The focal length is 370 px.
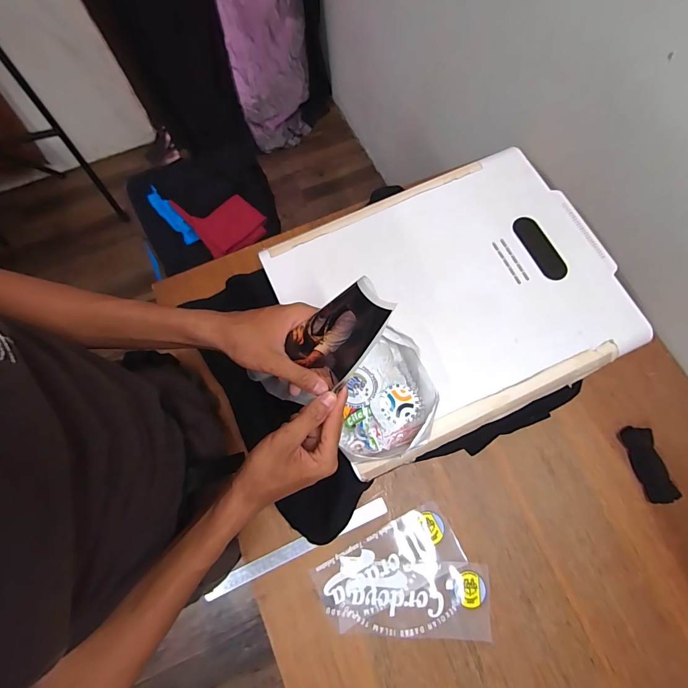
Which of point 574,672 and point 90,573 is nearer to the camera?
point 90,573

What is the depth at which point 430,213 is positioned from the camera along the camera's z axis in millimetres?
634

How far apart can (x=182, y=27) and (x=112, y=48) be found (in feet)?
1.135

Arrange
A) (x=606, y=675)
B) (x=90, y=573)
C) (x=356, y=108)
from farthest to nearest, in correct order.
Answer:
(x=356, y=108) → (x=606, y=675) → (x=90, y=573)

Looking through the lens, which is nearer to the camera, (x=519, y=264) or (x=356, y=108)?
(x=519, y=264)

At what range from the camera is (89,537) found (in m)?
0.260

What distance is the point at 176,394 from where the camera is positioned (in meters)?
0.508

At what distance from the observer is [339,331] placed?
0.338m

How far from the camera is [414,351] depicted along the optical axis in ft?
1.694

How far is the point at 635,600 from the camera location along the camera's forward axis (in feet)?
1.997

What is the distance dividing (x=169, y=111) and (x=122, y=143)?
0.992 ft

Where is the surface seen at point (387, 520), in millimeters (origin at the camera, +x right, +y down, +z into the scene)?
(77, 311, 650)

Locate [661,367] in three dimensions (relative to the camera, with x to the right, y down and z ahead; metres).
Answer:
(0.631, 0.048, 0.737)

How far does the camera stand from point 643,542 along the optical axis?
0.632 metres

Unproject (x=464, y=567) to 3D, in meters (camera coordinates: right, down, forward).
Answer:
(0.205, 0.380, 0.630)

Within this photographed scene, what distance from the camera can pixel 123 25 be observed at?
137.1cm

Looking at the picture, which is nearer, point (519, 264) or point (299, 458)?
point (299, 458)

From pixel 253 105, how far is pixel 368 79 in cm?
57.7

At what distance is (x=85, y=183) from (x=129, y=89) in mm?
467

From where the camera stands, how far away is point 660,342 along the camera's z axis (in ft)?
2.494

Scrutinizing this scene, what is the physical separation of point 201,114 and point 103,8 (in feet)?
1.511

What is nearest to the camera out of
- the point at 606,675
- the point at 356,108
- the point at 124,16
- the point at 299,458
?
the point at 299,458

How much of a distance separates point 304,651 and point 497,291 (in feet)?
2.159
